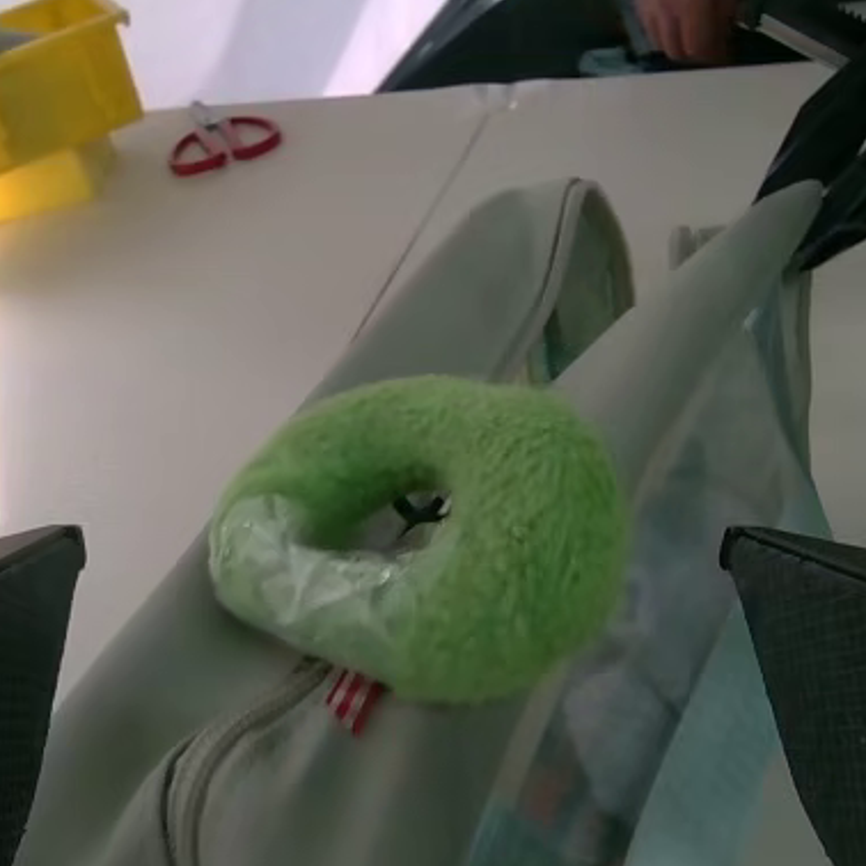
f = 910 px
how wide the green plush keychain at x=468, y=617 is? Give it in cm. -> 6 cm
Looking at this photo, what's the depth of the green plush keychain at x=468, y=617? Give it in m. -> 0.11 m, roughly.
